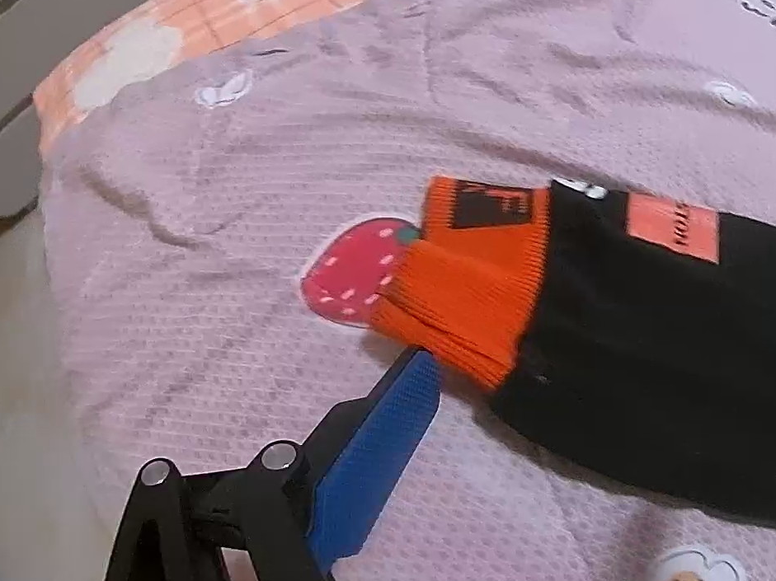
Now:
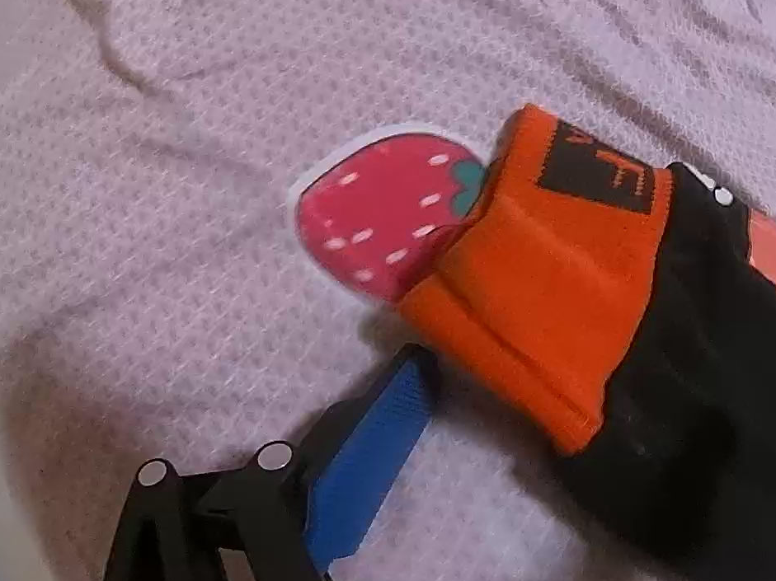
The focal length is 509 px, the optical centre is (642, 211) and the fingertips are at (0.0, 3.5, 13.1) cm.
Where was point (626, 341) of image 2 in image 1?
[525, 311]
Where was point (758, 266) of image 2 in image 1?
[639, 235]
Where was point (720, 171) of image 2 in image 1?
[597, 174]
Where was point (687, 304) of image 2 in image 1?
[574, 276]
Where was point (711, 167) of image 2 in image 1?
[588, 174]
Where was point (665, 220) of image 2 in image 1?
[546, 223]
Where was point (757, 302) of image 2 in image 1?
[641, 261]
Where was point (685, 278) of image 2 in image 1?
[571, 258]
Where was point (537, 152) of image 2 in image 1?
[445, 206]
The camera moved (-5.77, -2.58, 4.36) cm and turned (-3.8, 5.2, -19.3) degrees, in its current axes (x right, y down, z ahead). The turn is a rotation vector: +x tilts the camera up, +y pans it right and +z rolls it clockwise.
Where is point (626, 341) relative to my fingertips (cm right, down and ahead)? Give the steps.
Match in image 1: (525, 311)
Lens distortion: small
With the camera's turn undone = (525, 311) rotated by (3.8, -5.2, 19.3) degrees = (456, 226)
Shift in x = 456 - 626 = -170 px
Pixels from centre = 456 - 642 = -186 px
Depth = (focal length × move right - pixels from centre × move ahead) / shift = (509 × (-5.77) - (-186) × 4.36) / (-170) = (-2936.93 - (-810.96)) / (-170) = -2125.97 / (-170) = 12.5 cm
Right of the camera = (x - centre x) × depth / focal length = (626 - 642) × 12.5 / 509 = -0.4 cm
Down from the camera = (y - centre y) × depth / focal length = (341 - 211) × 12.5 / 509 = 3.2 cm
Offset = (right, down, depth) - fingertips = (-0.4, 3.2, 12.5) - (0.0, 3.5, 13.1) = (-0.4, -0.3, -0.6) cm
Would closing now pinch that exact spot? yes
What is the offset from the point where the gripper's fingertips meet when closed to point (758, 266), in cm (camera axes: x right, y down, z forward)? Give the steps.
Match in image 1: (639, 235)
Lens distortion: small
With the camera's turn undone = (639, 235) rotated by (3.8, -5.2, 19.3) degrees = (591, 192)
Shift in x = 591 - 758 = -167 px
Pixels from centre = 591 - 642 = -51 px
Depth = (focal length × move right - pixels from centre × move ahead) / shift = (509 × (-5.77) - (-51) × 4.36) / (-167) = (-2936.93 - (-222.36)) / (-167) = -2714.57 / (-167) = 16.3 cm
Right of the camera = (x - centre x) × depth / focal length = (758 - 642) × 16.3 / 509 = 3.7 cm
Down from the camera = (y - centre y) × depth / focal length = (266 - 211) × 16.3 / 509 = 1.8 cm
Offset = (right, down, depth) - fingertips = (3.7, 1.8, 16.3) - (0.0, 3.5, 13.1) = (3.7, -1.7, 3.2) cm
Would closing now pinch that exact spot? no
